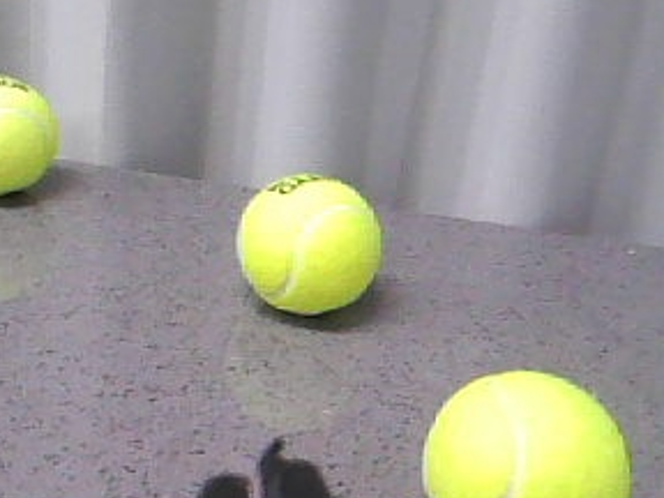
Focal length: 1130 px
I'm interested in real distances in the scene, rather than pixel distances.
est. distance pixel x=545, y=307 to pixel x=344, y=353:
12.4 cm
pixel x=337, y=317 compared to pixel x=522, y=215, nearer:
pixel x=337, y=317
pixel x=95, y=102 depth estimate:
66.9 cm
